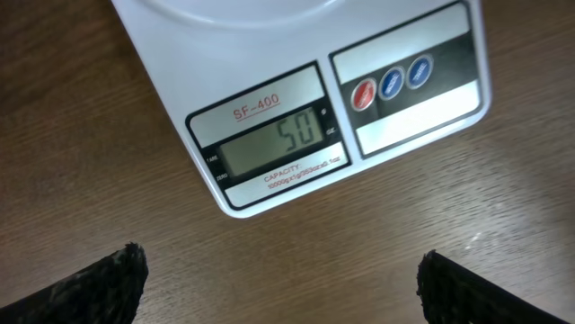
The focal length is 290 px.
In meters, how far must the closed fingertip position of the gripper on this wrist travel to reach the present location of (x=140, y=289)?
0.047

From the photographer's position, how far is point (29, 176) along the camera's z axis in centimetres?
16.1

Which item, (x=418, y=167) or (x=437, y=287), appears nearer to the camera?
(x=437, y=287)

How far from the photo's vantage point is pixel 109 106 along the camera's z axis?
0.509 feet

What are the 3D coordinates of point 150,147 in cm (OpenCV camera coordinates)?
(-7.6, -0.9, 16.1)

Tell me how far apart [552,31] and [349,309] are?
0.656ft

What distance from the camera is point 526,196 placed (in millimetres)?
179

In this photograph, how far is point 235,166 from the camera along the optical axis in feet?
0.483

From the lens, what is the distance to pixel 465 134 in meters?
0.169

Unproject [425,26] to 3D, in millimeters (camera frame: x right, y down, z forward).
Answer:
(64, -63, 135)

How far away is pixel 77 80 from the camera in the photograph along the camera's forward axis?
15.2cm

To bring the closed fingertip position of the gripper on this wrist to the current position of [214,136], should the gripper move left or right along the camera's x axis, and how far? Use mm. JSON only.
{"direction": "left", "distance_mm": 35}

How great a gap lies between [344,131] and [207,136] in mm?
67

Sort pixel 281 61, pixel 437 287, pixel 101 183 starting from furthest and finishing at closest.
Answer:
1. pixel 101 183
2. pixel 281 61
3. pixel 437 287

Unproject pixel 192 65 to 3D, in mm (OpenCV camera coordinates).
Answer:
(-43, -44, 131)

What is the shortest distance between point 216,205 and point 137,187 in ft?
0.150

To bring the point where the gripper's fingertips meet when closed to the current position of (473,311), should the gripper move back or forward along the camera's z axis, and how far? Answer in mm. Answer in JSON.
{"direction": "back", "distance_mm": 26}

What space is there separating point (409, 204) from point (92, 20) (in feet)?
0.657

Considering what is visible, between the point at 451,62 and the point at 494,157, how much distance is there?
0.231 ft

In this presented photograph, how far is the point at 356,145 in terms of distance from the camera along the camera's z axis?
0.150m

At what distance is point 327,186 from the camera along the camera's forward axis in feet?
0.562

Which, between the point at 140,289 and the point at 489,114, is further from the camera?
the point at 489,114

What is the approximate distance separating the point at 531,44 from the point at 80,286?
0.224 metres

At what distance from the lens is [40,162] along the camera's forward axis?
160 millimetres

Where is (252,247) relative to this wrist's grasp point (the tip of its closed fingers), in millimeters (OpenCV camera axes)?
(-21, 18, 82)

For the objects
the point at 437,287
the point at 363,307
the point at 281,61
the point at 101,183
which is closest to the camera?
the point at 437,287
